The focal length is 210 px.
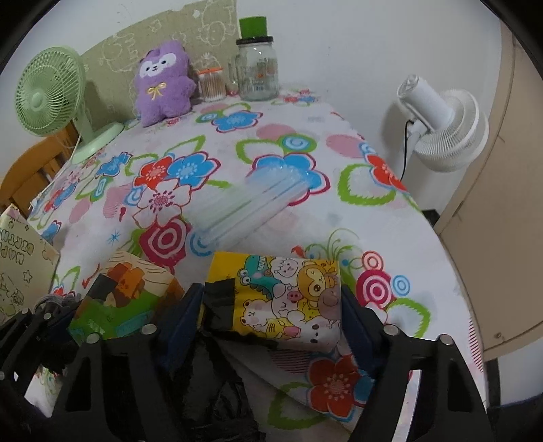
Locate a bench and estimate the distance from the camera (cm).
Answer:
(217,136), 26.7 cm

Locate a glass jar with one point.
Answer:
(258,75)

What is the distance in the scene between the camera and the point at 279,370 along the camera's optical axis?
9.9 centimetres

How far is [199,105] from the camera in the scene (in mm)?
388

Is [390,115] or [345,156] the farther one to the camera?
[390,115]

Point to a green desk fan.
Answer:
(51,99)

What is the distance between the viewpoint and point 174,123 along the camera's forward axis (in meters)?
0.333

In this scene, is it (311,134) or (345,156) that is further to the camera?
(311,134)

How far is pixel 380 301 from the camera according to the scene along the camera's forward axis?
11.9 centimetres

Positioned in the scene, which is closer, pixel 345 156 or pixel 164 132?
pixel 345 156

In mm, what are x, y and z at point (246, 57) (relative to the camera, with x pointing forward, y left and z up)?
(291, 44, 331)

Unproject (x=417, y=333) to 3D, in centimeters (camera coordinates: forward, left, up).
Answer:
(10.1, -9.7, -6.6)

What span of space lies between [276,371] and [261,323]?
3.4cm

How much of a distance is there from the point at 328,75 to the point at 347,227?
1.672 ft

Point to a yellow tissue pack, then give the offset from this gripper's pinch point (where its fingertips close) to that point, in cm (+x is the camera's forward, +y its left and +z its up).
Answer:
(288, 299), offset (-2.7, -0.8, 0.3)

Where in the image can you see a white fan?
(445, 129)

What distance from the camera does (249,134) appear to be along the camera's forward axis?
0.262 m

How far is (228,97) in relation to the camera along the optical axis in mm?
405

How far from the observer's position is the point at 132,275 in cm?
10.2

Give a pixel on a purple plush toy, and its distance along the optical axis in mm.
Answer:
(163, 82), 302 mm

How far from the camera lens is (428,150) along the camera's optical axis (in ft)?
1.337

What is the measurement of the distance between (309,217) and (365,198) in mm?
60

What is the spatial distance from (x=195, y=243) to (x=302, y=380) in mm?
122
